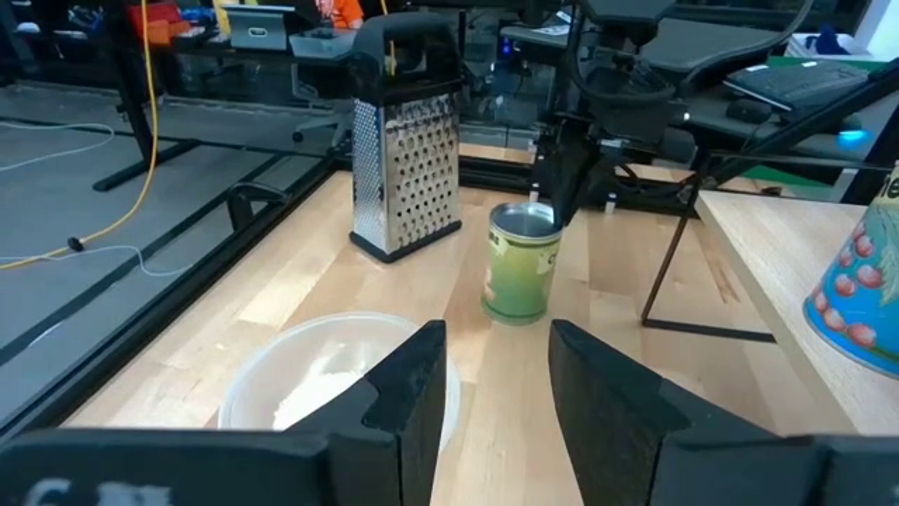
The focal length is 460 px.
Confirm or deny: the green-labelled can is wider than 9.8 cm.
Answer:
Nope.
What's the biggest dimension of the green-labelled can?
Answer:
11.0 cm.
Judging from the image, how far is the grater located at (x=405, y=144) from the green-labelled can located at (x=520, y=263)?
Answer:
17.7 cm.
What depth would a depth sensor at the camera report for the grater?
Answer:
46.7 cm.
